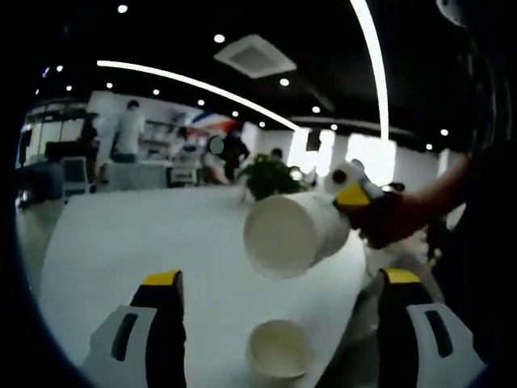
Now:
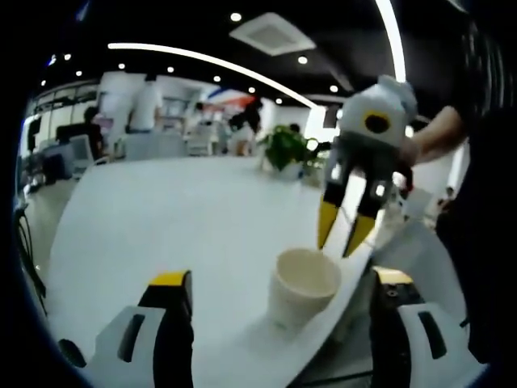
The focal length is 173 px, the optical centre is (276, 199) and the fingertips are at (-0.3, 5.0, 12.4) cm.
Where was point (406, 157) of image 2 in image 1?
[402, 209]
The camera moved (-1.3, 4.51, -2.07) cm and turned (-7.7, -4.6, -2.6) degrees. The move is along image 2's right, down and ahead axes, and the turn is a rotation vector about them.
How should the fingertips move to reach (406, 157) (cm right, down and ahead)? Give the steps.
In image 1: (402, 209)
Lens distortion: too large to triangulate
Estimated depth ≈ 19.5 cm
Right of the camera ≈ 19.3 cm
Down from the camera ≈ -6.2 cm
From the fingertips = (right, down, depth) - fingertips = (19.3, -6.2, 19.5) - (-0.3, 5.0, 12.4) = (19.6, -11.2, 7.1) cm
If I closed now, would that point be between the fingertips? no
